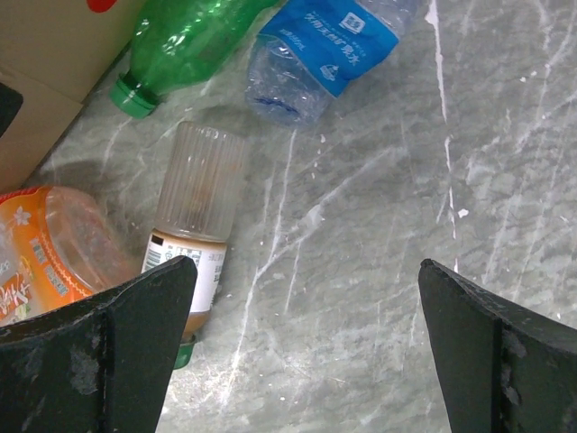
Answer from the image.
What's the camera depth reading for the ribbed bottle at (199, 189)? Give it in inches.
=> about 10.7 in
Please report the distance between the lens and the counter at (500, 198). Give it in inches.
=> about 12.0 in
What is the depth value of point (380, 299)? Give it in inches.
=> about 12.1 in
distance camera point (540, 74)
Give it in inches.
=> about 11.9 in
Given 8 in, is point (478, 195) nearer the camera than that?
=> no
Camera distance of point (358, 67)? Give it in inches.
=> about 10.7 in
How far does point (506, 279) sit from the ribbed bottle at (199, 189)? Give it in inches.
=> about 9.9 in
